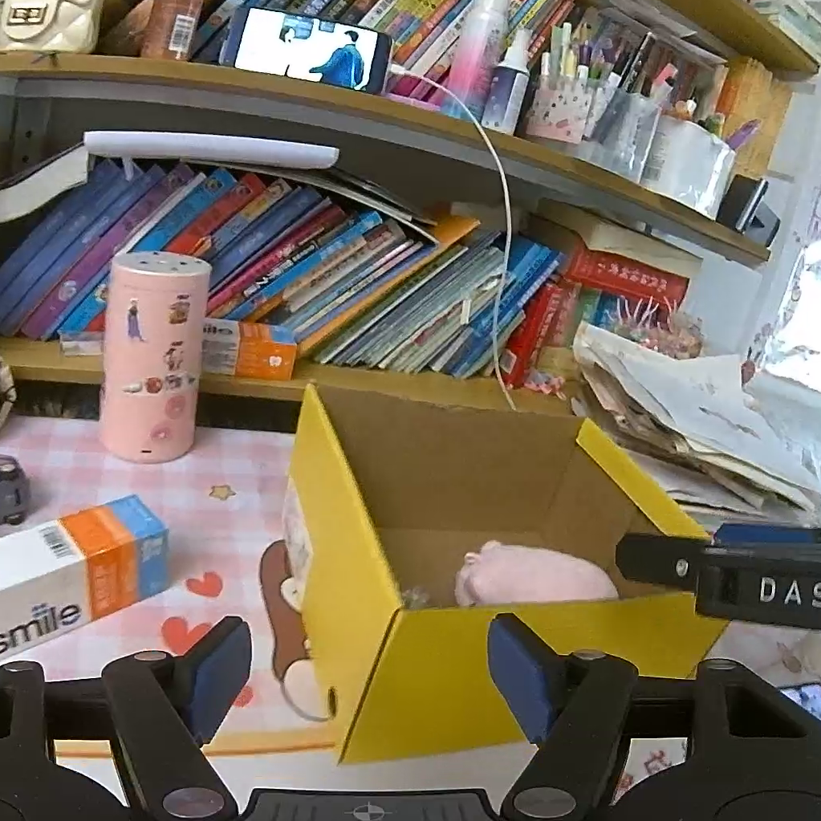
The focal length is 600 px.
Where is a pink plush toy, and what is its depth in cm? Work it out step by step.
Position in the image: (501, 575)
Edges: (456, 574), (601, 568)
Span in the image = √((601 - 456)² + (574 - 568)²) = 145 px
True span ≈ 9.4 cm
Distance = focal length × true span / span in the image = 600 × 9.4 / 145 = 38.9 cm
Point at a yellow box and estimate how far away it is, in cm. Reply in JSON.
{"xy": [403, 488], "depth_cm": 46.3}
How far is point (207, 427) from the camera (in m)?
0.552
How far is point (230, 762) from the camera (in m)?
0.276
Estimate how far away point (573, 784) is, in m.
0.063
